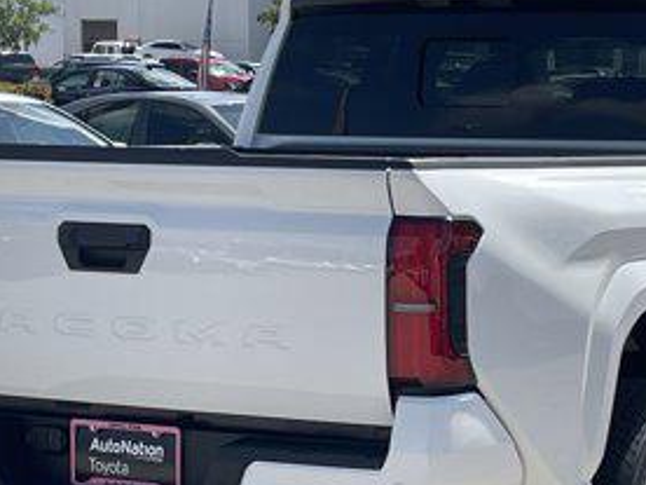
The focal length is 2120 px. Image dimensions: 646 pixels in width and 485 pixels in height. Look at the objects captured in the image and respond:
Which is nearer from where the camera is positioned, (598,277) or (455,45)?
(598,277)

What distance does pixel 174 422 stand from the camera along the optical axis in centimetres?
556

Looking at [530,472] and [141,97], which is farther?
[141,97]

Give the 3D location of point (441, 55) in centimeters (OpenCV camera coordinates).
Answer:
(40, -64, 722)

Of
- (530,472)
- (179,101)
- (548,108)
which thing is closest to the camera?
(530,472)

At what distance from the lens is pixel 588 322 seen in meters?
5.58

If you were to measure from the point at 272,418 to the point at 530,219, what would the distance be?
834 mm

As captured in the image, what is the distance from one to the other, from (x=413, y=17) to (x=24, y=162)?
2.02 m

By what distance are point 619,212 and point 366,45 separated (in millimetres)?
1831

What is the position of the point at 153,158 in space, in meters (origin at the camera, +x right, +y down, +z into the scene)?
(-0.44, -0.22, 5.55)

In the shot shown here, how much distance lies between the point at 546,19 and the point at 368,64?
71 centimetres

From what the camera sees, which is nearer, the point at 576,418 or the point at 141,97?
the point at 576,418

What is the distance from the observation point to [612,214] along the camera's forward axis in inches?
226

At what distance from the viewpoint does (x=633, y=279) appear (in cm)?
581

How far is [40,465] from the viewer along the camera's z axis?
581cm

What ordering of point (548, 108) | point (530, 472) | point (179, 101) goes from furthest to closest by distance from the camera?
point (179, 101) > point (548, 108) > point (530, 472)

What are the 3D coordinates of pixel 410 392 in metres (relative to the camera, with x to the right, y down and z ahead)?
(0.22, 0.37, 5.24)

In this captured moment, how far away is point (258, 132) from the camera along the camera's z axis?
24.7 ft

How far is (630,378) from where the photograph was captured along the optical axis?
240 inches

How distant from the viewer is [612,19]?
6903 millimetres

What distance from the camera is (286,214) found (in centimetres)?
531

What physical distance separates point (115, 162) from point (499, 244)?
1037mm

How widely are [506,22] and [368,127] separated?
63 centimetres
